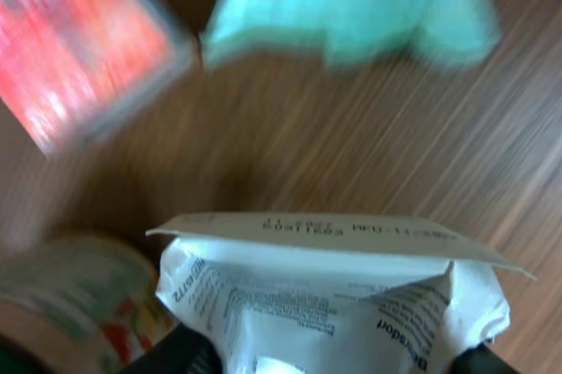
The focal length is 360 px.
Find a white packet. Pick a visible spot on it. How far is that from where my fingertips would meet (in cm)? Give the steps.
Where the fingertips would meet: at (323, 304), depth: about 9.5 cm
White packet: at (316, 294), depth: about 7.3 cm
Forward = object depth - fingertip depth = 7.3 - 9.5 = -2.2 cm
Right of the fingertips: about -0.1 cm
Down from the fingertips: about -1.0 cm
Straight-line distance = sqrt(forward^2 + right^2 + down^2) = sqrt((-2.2)^2 + (-0.1)^2 + (-1.0)^2) = 2.4 cm
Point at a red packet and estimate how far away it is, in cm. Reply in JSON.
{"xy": [79, 49], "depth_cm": 10.2}
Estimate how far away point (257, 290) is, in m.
0.074
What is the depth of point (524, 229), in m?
0.138
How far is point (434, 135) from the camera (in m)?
0.132
